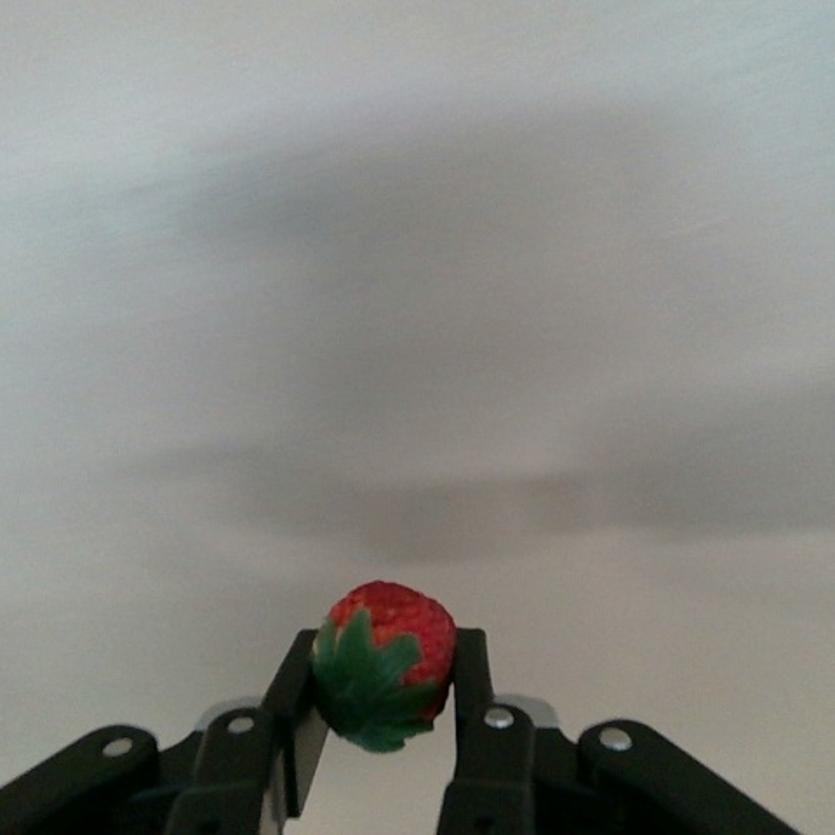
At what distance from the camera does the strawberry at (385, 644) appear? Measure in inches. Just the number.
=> 5.1
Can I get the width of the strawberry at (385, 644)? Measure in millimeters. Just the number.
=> 27
